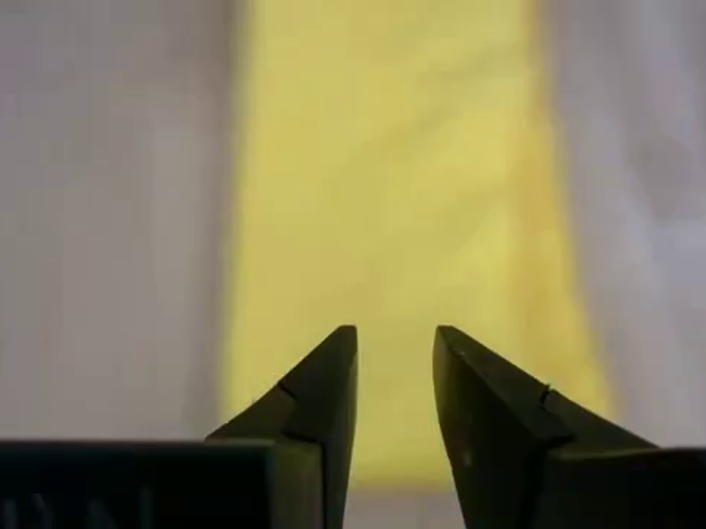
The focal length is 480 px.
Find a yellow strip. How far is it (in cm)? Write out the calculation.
Position in the image: (381, 206)
Opposite edges: (233, 244), (569, 244)
Size in pixels = 569 − 233 = 336 px
Physical size ≈ 15.7 cm
Depth = focal length × physical size / size in pixels = 480 × 15.7 / 336 = 22.4 cm
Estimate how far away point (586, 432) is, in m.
0.06
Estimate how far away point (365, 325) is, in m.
0.20
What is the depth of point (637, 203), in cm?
23.9
